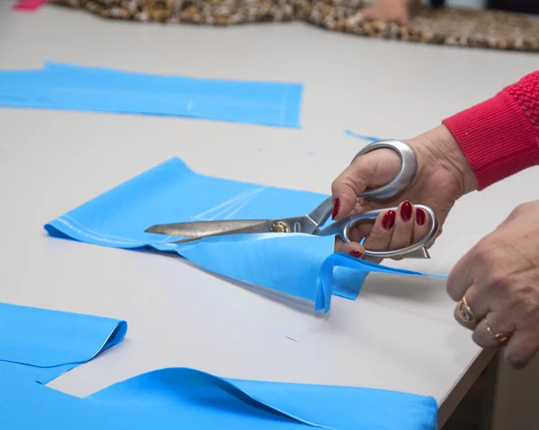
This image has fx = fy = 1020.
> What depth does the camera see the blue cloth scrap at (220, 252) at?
77.2 cm.
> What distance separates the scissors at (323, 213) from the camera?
79.9 cm.
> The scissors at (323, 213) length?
22.1 cm.
